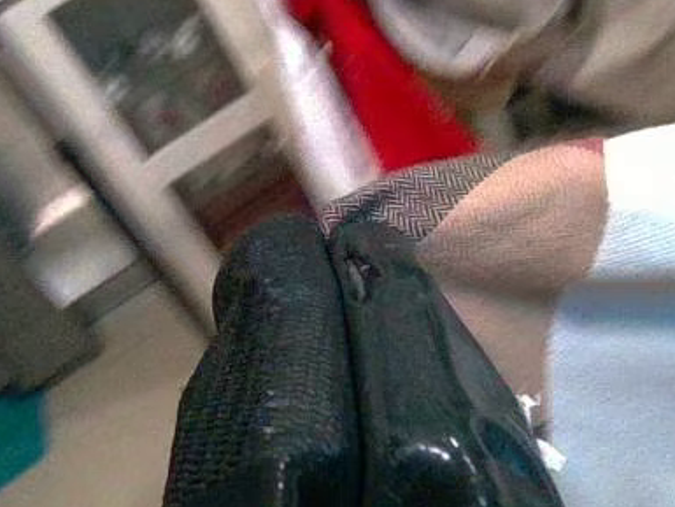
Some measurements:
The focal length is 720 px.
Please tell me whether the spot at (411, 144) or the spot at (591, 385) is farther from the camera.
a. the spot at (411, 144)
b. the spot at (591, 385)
a

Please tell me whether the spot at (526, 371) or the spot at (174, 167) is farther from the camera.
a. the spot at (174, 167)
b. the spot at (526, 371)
a

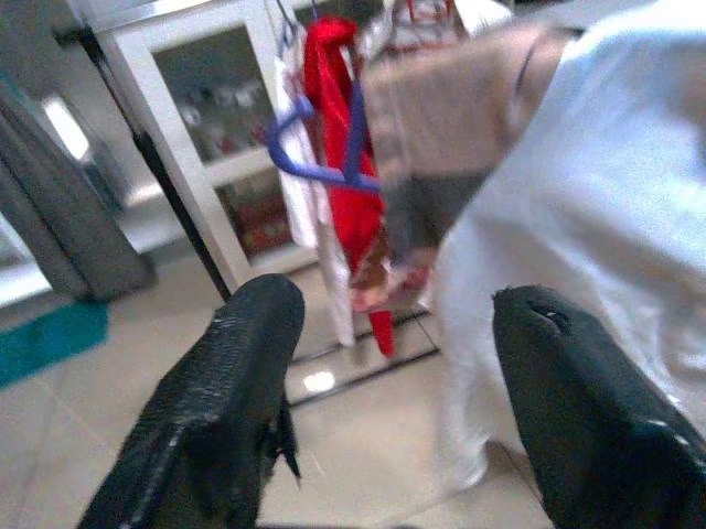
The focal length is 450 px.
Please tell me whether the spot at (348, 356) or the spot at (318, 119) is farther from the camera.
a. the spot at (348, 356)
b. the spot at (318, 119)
a

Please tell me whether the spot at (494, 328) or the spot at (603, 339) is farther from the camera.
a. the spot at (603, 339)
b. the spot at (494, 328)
b

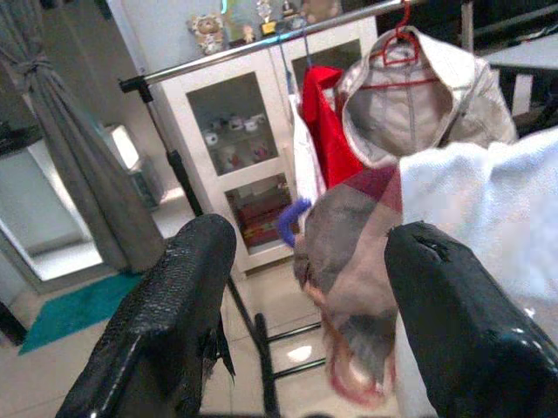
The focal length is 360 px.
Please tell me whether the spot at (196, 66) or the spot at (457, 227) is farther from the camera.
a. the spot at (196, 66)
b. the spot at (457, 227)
a

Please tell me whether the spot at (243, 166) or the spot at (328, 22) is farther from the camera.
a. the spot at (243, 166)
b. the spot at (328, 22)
a

